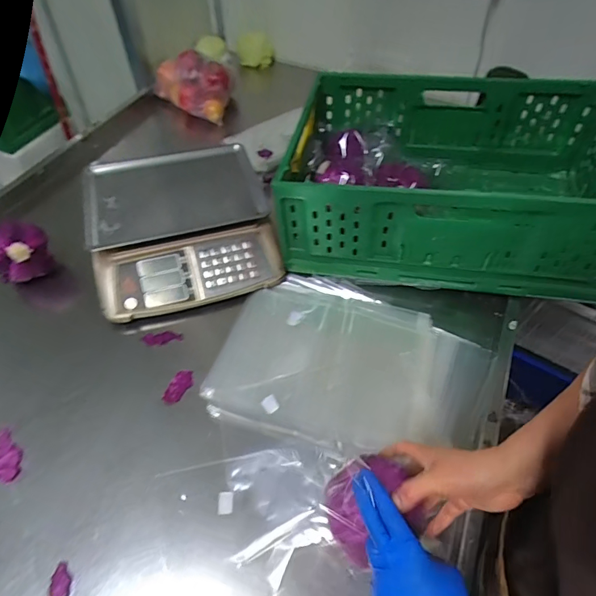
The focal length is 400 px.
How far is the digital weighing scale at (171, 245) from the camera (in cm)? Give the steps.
Edge pixels: (87, 249), (269, 206)
True size ≈ 37.7 cm
Size in the image = √((269 - 87)² + (249 - 206)²) = 187 px
Depth = focal length · true size / size in the image = 400 · 37.7 / 187 = 80.6 cm
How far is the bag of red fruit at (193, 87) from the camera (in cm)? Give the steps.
Edge pixels: (158, 66), (229, 101)
True size ≈ 22.1 cm
Size in the image = √((229 - 158)² + (101 - 66)²) = 79 px
Depth = focal length · true size / size in the image = 400 · 22.1 / 79 = 111.9 cm
